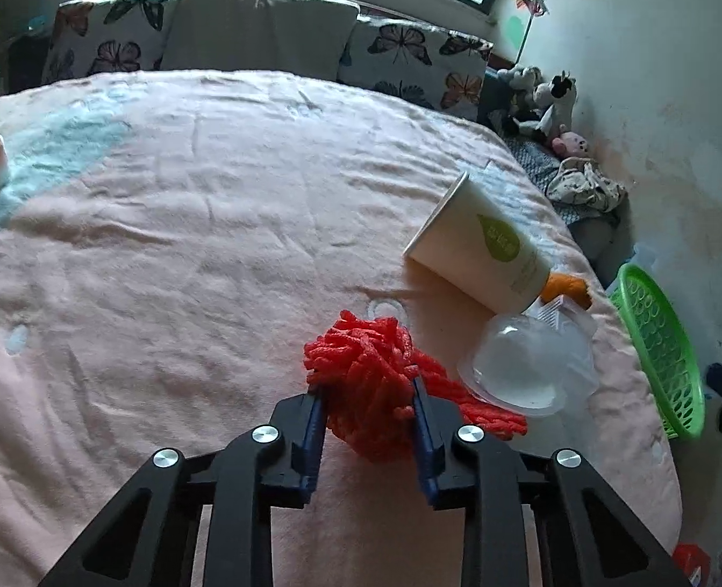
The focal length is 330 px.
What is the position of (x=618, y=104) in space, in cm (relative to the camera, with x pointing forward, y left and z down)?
(81.4, -98.1, -71.6)

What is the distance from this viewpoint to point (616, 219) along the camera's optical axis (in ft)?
2.93

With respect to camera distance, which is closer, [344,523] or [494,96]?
[344,523]

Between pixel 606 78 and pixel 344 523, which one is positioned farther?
pixel 606 78

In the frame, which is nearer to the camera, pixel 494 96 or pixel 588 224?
pixel 588 224

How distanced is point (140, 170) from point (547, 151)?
4.176 ft

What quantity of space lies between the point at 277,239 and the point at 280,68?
0.92m

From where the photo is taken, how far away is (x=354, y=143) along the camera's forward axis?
316 millimetres

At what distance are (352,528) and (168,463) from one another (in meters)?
0.09

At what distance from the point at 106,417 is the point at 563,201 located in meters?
1.16

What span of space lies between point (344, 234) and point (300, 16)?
3.193 feet

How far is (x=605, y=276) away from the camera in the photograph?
0.96 meters

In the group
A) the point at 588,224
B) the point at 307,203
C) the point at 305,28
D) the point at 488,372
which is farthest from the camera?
the point at 588,224

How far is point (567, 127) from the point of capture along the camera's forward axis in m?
1.01

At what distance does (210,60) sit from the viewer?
29.57 inches

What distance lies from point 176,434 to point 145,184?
0.605ft

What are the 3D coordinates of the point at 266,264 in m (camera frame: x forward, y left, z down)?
(0.190, 0.056, -0.017)

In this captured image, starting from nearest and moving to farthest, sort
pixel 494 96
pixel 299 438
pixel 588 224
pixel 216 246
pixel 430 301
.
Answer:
pixel 299 438
pixel 216 246
pixel 430 301
pixel 588 224
pixel 494 96

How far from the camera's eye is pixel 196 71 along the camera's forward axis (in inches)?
14.04

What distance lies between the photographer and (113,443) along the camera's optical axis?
10.5 centimetres

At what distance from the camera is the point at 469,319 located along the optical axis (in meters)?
0.21

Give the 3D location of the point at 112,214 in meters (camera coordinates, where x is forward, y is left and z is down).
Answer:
(0.177, 0.172, -0.054)

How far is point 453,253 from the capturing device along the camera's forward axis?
0.611 feet
